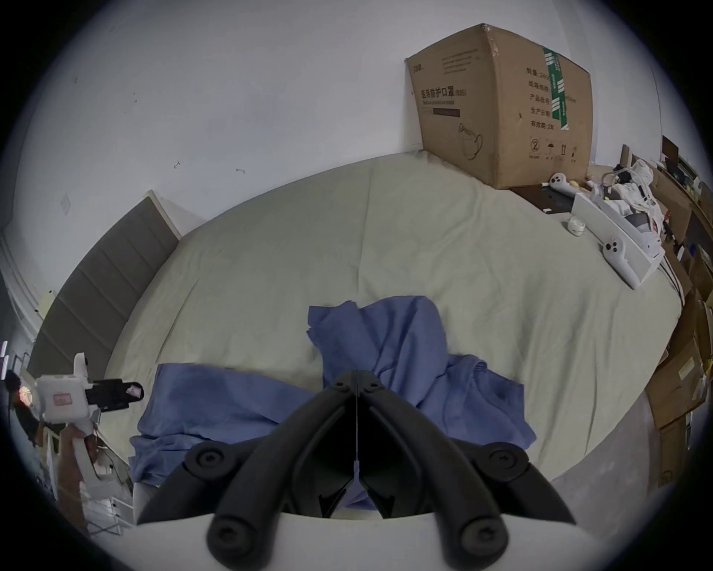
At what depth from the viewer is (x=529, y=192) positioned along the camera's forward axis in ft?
1.45

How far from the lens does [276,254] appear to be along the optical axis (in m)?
0.48

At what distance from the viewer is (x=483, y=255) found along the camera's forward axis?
0.32m

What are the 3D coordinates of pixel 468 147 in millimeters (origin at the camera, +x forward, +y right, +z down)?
(532, 368, -453)

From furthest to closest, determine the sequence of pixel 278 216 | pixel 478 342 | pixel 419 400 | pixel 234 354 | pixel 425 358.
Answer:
pixel 278 216, pixel 234 354, pixel 478 342, pixel 425 358, pixel 419 400

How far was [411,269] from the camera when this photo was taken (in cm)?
33.9

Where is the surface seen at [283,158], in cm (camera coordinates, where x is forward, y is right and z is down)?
(86.2, -35.4, -61.7)

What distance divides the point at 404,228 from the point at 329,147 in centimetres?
73.4

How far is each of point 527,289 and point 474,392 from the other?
190mm

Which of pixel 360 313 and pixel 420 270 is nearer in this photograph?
pixel 360 313

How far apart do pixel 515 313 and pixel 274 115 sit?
1.11 metres

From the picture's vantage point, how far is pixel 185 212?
36.35 inches

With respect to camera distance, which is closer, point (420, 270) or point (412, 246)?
point (420, 270)

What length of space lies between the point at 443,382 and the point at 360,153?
1.04m

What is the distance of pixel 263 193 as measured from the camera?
96.9 centimetres

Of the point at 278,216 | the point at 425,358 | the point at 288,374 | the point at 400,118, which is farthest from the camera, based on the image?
the point at 400,118

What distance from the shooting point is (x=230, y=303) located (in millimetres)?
396

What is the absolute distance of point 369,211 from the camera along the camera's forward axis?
508mm

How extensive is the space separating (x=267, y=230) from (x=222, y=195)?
2.099 feet

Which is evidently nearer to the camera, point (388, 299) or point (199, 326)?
point (388, 299)

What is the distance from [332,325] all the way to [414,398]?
143 millimetres

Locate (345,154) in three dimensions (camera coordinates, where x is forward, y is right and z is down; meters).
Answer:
(0.899, -0.051, -0.641)

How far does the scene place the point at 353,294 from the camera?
0.33 metres
